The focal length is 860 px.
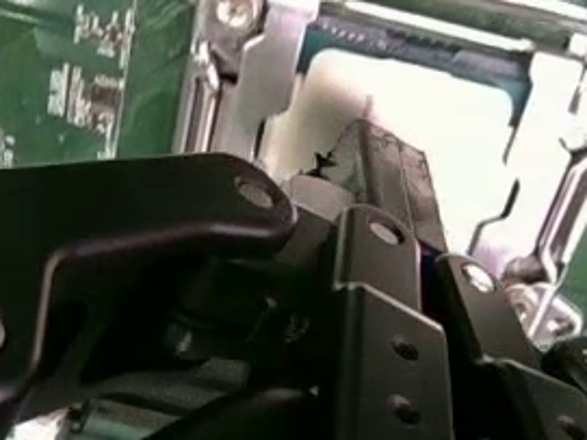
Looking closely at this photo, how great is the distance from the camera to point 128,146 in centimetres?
17.9

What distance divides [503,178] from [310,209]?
55 millimetres

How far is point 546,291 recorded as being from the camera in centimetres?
17.9

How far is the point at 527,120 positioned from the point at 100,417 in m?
0.123

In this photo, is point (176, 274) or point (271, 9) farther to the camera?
point (271, 9)

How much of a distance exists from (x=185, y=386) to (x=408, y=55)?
0.255 ft

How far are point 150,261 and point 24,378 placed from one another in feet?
0.094

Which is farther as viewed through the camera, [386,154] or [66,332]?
[386,154]

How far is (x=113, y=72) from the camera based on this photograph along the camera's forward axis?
17.2 cm

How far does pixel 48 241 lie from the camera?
8.9 centimetres

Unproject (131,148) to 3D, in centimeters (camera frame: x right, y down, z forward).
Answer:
(-3.4, -1.5, 17.9)

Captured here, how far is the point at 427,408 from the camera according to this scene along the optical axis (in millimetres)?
86

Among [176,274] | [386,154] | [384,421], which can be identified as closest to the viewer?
[384,421]

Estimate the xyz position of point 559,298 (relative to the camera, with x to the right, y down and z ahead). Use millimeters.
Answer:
(58, 17, 185)

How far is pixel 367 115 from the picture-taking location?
0.542ft

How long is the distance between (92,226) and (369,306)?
32mm

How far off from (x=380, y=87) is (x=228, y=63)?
30 mm

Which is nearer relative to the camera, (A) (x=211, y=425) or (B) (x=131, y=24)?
(A) (x=211, y=425)

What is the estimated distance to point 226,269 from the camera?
0.109 metres

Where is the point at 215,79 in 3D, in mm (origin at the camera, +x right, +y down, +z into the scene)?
(-15, -27, 164)

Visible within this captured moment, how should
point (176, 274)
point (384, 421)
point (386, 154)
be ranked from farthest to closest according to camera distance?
point (386, 154), point (176, 274), point (384, 421)

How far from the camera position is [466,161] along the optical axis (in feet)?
0.544

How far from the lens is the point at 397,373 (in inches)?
3.53
